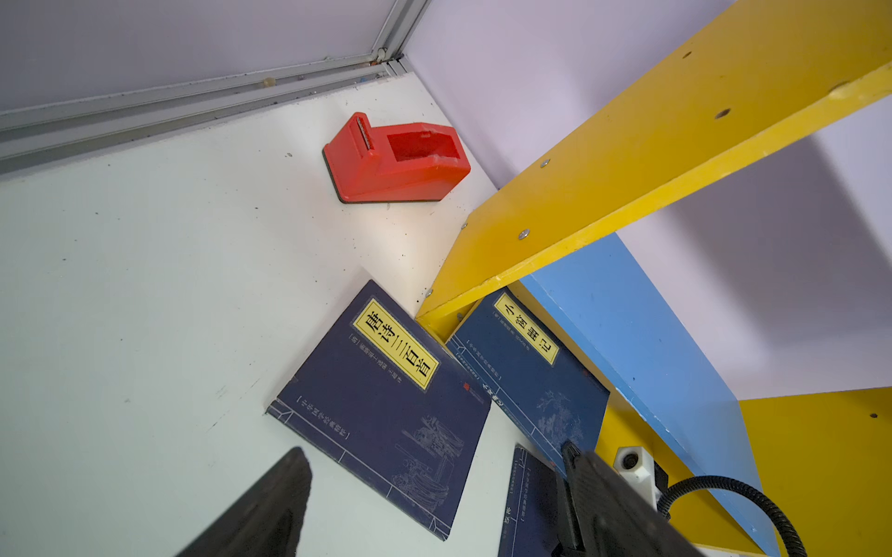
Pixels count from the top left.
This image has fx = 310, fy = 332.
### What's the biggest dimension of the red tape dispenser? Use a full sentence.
At its longest, the red tape dispenser measures roughly 0.160 m.

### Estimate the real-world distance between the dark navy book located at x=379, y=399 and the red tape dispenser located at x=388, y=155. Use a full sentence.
The red tape dispenser located at x=388, y=155 lies at a distance from the dark navy book located at x=379, y=399 of about 0.224 m.

